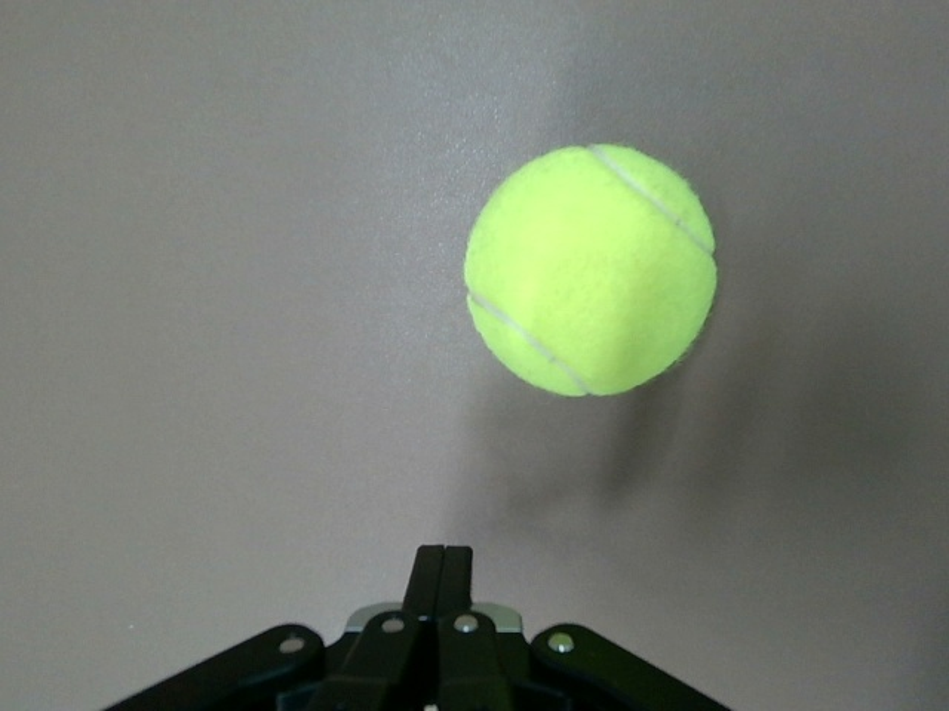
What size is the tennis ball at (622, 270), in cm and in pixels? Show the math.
True size ≈ 5.9 cm
Edges: (464, 270), (715, 270)
Size in pixels = 715 - 464 = 251 px
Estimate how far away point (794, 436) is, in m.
0.174
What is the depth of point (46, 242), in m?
0.204
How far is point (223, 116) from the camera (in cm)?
18.5
